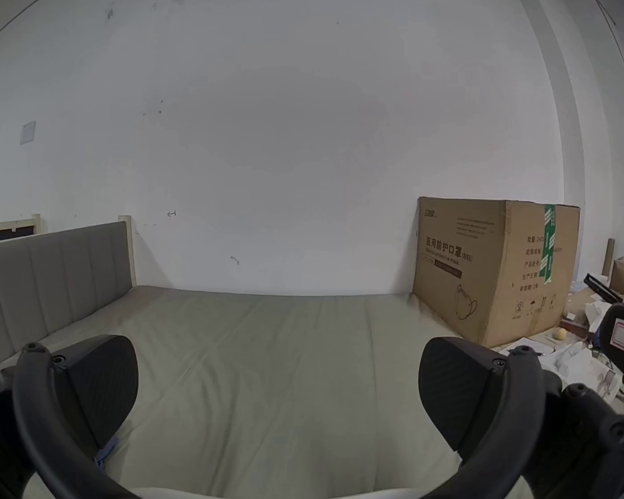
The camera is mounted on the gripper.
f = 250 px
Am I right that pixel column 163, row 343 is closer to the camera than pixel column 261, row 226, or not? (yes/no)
Yes

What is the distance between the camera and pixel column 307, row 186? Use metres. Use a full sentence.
Pixel column 307, row 186 is at a depth of 1.166 meters.

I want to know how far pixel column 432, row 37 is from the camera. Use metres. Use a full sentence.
The camera is separated from pixel column 432, row 37 by 1.030 meters.

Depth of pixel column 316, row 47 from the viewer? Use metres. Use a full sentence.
From the look of it, pixel column 316, row 47 is 1.019 meters from the camera.

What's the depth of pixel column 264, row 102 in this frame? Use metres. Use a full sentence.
The depth of pixel column 264, row 102 is 1.065 meters.

